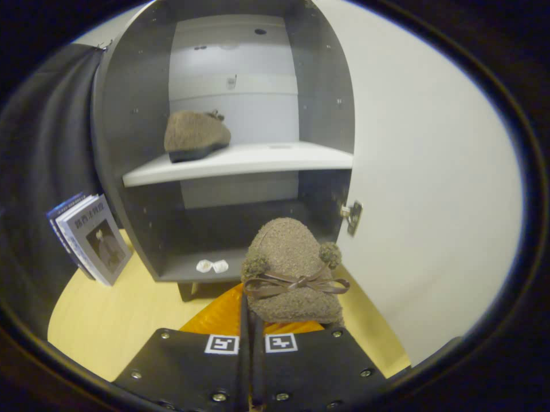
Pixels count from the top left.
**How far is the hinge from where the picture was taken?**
Approx. 0.288m.

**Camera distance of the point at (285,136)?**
Approx. 0.497m.

